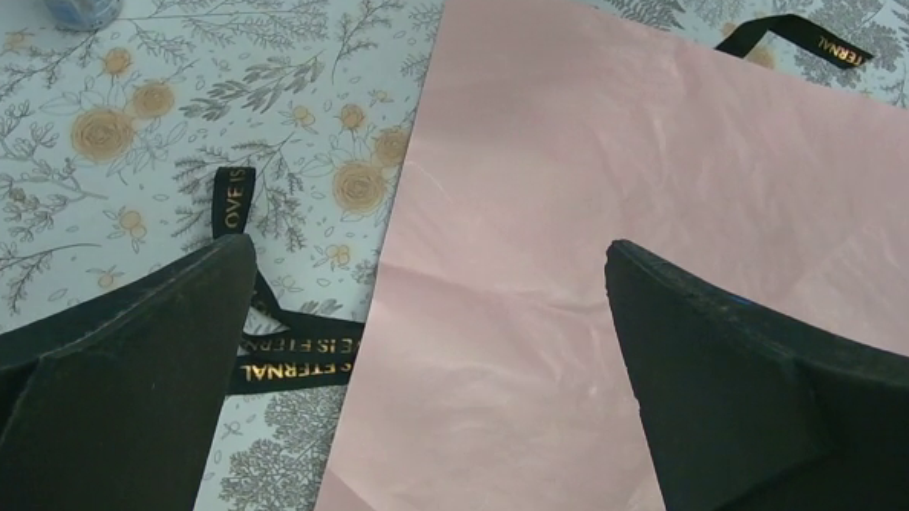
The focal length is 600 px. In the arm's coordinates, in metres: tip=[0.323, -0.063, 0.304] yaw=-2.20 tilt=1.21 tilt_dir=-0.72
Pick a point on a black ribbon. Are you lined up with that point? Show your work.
Black ribbon: at (311, 352)
Going straight down, the gripper lands at: (336, 332)
Offset right in the image ≈ -0.016 m
Offset up in the image ≈ -0.014 m
Image right, in the arm's axes = (cos(yaw), sin(yaw)) = (cos(-2.20), sin(-2.20)) = (-0.589, -0.808)
Image up, in the arm's axes = (-sin(yaw), cos(yaw)) = (0.808, -0.589)
Move = offset right × image right + offset up × image up = -0.016 × (-0.589, -0.808) + (-0.014) × (0.808, -0.589) = (-0.002, 0.021) m
Goal = tip + move = (0.323, -0.063) + (-0.002, 0.021) = (0.321, -0.042) m
Length of the move = √((-0.002)² + 0.021²) = 0.021 m
Lined up (within 0.02 m)? 0.021 ≥ 0.02, so no
